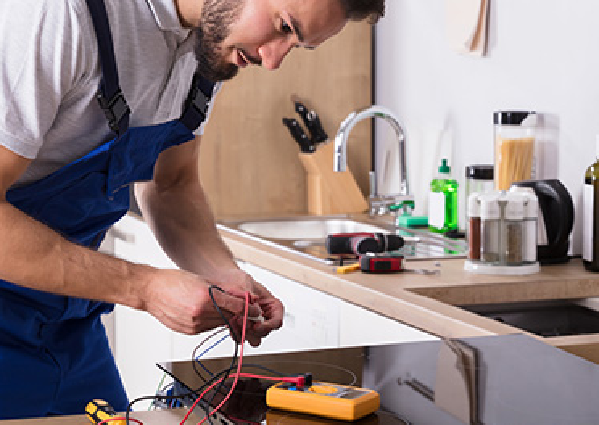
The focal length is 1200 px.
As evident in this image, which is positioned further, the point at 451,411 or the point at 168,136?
the point at 168,136

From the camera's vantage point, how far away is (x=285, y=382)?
1.38 meters

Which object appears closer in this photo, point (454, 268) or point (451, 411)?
point (451, 411)

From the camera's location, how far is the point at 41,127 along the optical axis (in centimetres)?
146

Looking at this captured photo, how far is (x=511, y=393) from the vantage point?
4.65 feet

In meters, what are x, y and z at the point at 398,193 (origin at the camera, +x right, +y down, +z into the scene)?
(0.28, -0.05, 3.39)

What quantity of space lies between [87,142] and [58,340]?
12.4 inches

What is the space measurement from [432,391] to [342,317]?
0.95m

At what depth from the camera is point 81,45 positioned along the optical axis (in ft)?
4.90

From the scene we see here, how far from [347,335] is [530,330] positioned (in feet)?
1.16

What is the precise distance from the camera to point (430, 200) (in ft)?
9.90

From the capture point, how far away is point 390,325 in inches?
85.6

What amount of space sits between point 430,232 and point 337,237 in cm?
44

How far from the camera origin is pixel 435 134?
3208mm

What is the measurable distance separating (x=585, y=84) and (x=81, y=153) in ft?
4.29

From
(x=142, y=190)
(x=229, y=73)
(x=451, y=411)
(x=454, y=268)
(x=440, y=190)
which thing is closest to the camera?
(x=451, y=411)

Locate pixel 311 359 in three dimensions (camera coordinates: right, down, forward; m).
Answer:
(0.02, 0.19, 1.59)

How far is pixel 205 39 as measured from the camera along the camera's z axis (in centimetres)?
161

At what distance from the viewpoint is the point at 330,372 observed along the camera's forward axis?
4.98 feet

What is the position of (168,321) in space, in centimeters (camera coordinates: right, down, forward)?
(-16, 13, 148)

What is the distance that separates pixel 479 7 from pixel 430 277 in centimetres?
85

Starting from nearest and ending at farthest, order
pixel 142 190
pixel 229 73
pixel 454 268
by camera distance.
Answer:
pixel 229 73 < pixel 142 190 < pixel 454 268

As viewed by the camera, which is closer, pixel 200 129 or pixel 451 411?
pixel 451 411
